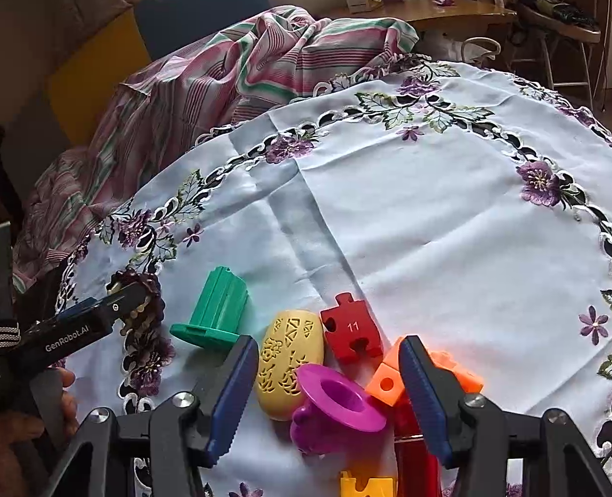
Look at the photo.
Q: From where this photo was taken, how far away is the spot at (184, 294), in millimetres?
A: Close to 269 millimetres.
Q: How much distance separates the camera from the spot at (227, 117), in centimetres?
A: The spot at (227, 117) sits about 44.7 centimetres away.
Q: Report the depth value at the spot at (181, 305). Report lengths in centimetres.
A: The spot at (181, 305) sits about 26.3 centimetres away.
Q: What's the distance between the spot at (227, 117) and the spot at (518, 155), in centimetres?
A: Best guess: 41.7 centimetres.
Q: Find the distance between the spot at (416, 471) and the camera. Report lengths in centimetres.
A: Around 11.4 centimetres.
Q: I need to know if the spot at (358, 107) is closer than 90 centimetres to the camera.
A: yes
